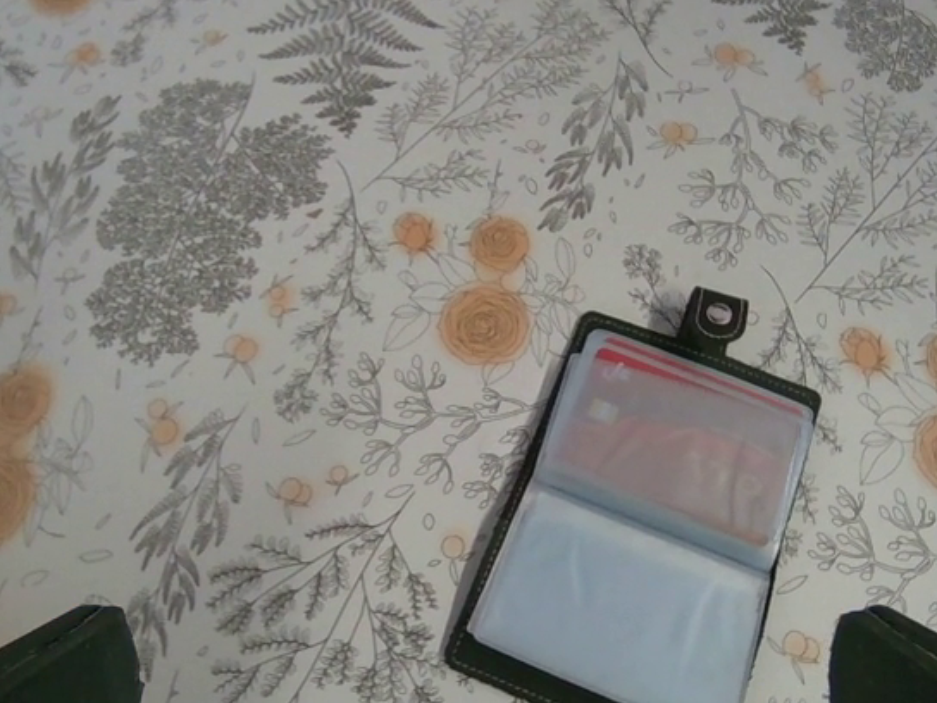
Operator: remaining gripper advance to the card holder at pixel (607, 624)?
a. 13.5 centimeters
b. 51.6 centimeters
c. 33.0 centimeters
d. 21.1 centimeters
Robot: a. 13.5 centimeters
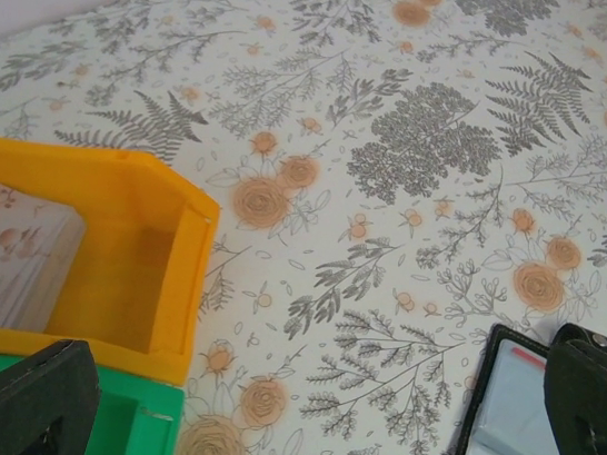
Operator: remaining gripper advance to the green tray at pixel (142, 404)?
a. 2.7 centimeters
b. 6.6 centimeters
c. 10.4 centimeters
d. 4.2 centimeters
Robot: c. 10.4 centimeters
